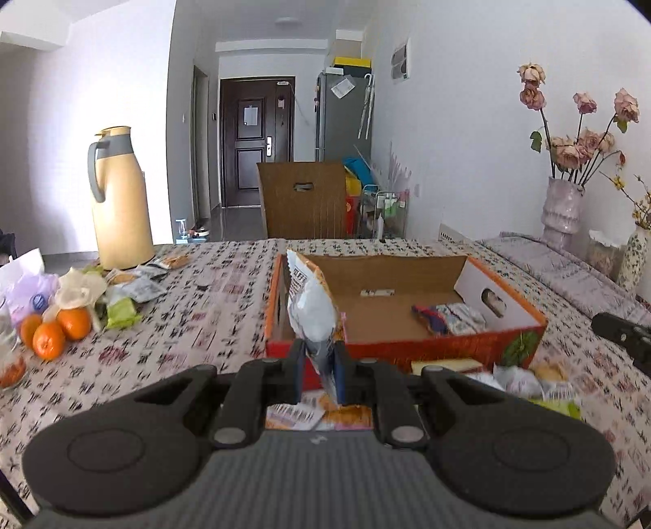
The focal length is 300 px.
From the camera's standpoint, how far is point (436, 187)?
171.2cm

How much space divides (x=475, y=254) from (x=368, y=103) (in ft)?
8.806

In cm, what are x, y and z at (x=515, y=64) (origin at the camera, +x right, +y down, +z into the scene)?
(80.3, -85.5, 83.5)

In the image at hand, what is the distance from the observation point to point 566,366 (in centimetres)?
30.5

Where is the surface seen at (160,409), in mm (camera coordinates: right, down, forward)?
(-39, 34, 62)

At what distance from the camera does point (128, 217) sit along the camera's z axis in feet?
1.788

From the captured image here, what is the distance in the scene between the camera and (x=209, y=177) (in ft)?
12.675

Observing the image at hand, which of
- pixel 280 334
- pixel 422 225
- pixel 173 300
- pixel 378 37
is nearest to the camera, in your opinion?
pixel 280 334

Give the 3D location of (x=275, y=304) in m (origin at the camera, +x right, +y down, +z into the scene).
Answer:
(-0.049, 0.035, 0.332)

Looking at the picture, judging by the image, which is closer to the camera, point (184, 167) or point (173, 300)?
point (173, 300)

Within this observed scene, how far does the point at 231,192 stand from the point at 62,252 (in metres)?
2.759

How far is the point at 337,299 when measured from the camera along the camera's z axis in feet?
1.582

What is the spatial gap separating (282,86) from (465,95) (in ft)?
12.129

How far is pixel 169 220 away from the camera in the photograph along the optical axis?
257.8 cm

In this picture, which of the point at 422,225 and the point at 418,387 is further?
the point at 422,225

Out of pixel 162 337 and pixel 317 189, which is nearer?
pixel 162 337

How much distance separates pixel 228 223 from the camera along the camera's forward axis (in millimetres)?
3719

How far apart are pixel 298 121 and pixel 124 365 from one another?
4.716 m

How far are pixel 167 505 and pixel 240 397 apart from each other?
0.128 ft

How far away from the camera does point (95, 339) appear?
33.9 cm

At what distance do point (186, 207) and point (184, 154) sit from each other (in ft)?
1.939

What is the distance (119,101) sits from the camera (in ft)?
6.649

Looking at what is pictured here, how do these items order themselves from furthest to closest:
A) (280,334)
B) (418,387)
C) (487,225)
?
(487,225)
(280,334)
(418,387)
